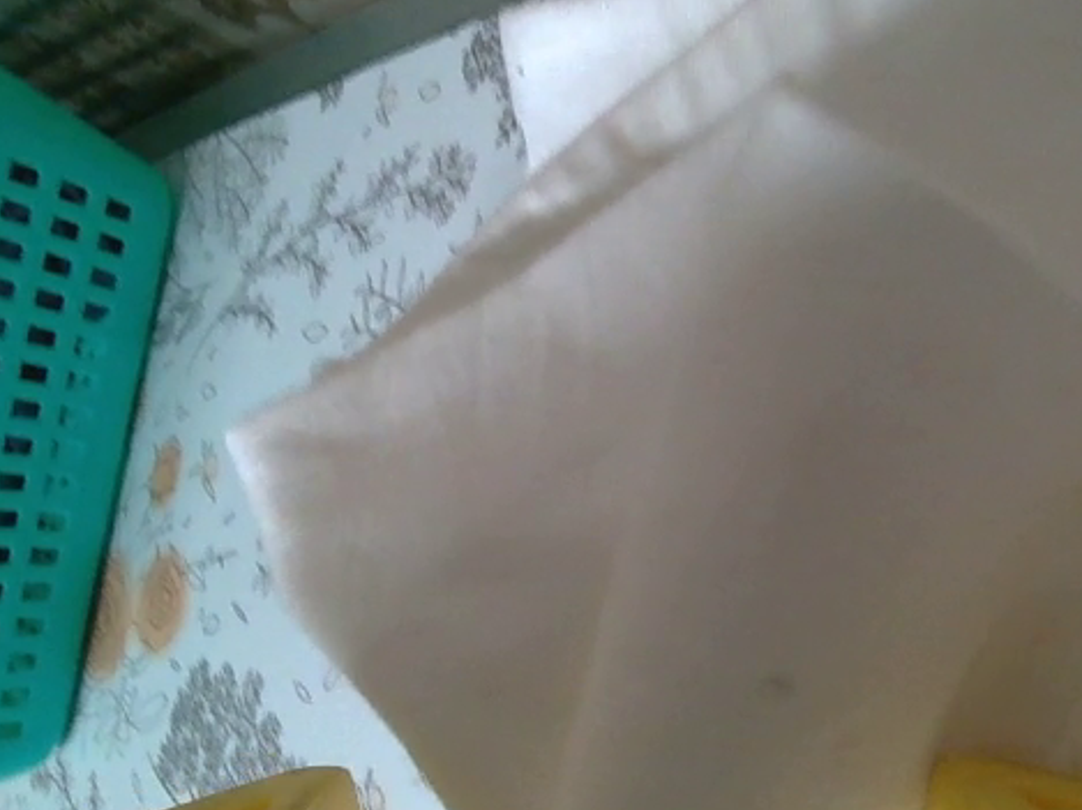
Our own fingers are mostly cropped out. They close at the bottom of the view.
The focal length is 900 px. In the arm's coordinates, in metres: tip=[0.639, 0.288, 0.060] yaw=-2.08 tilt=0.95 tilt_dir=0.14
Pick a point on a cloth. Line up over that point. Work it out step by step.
Cloth: at (887, 409)
Where the gripper would land: (747, 789)
Gap right in the image ≈ 0.022 m
Gap up in the image ≈ 0.043 m
Image right, in the arm's axes = (cos(yaw), sin(yaw)) = (cos(-2.08), sin(-2.08)) = (-0.487, -0.873)
Image up, in the arm's axes = (-sin(yaw), cos(yaw)) = (0.873, -0.487)
Move = gap right × image right + gap up × image up = 0.022 × (-0.487, -0.873) + 0.043 × (0.873, -0.487) = (0.027, -0.040) m
Goal = tip + move = (0.639, 0.288) + (0.027, -0.040) = (0.666, 0.248) m
Length of the move = √(0.027² + (-0.040)²) = 0.048 m
Lined up to begin with (within 0.02 m)? 0.048 ≥ 0.02, so no
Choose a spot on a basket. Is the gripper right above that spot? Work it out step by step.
Basket: at (31, 229)
Where the gripper would land: (747, 789)
Gap right in the image ≈ -0.204 m
Gap up in the image ≈ 0.140 m
Image right, in the arm's axes = (cos(yaw), sin(yaw)) = (cos(-2.08), sin(-2.08)) = (-0.487, -0.873)
Image up, in the arm's axes = (-sin(yaw), cos(yaw)) = (0.873, -0.487)
Move = gap right × image right + gap up × image up = -0.204 × (-0.487, -0.873) + 0.140 × (0.873, -0.487) = (0.222, 0.110) m
Goal = tip + move = (0.639, 0.288) + (0.222, 0.110) = (0.861, 0.398) m
Length of the move = √(0.222² + 0.110²) = 0.248 m
Lined up (within 0.02 m)? 0.248 ≥ 0.02, so no
